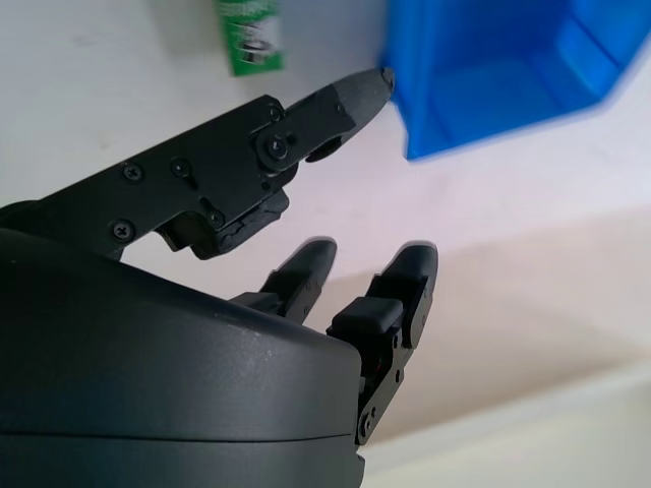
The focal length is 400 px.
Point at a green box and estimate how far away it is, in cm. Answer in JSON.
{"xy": [250, 29], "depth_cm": 22.7}
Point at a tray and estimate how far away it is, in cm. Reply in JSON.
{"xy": [508, 71], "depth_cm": 32.4}
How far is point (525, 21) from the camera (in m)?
0.302
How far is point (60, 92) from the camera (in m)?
0.262
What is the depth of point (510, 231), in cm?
64.8
